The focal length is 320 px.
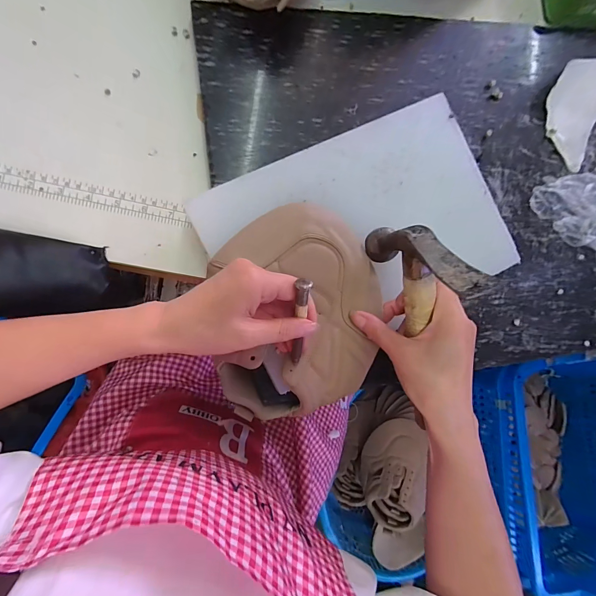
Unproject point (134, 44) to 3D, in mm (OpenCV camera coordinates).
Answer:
(-164, -247, 321)

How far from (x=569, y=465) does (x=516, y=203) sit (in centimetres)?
84.8

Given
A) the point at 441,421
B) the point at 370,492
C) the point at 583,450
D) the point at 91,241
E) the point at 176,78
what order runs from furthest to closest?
the point at 583,450 > the point at 370,492 > the point at 176,78 > the point at 91,241 > the point at 441,421

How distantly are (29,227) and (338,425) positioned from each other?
0.500 m

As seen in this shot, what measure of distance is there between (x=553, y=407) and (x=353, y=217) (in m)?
0.924

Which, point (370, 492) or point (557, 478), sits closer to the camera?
point (370, 492)

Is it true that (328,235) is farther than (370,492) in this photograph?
No

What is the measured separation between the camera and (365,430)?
0.813 meters

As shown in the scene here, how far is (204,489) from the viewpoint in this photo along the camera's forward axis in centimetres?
19.4

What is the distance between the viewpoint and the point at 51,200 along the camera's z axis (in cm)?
28.3

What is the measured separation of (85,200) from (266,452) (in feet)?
1.203

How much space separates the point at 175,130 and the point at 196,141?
23 millimetres

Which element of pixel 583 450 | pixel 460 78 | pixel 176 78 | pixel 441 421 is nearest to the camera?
pixel 441 421

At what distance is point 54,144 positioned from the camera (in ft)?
0.962

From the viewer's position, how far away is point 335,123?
351 mm

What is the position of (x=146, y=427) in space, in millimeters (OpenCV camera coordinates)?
(-190, 161, 361)

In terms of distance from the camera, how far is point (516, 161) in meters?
0.404

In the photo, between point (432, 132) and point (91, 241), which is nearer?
point (91, 241)

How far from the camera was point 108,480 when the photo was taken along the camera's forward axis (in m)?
0.185

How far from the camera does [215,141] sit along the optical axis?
0.315 meters

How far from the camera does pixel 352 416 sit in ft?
2.726

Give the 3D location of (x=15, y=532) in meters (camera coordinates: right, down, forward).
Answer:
(-0.161, 0.134, 0.153)

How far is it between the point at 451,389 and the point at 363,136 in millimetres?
248
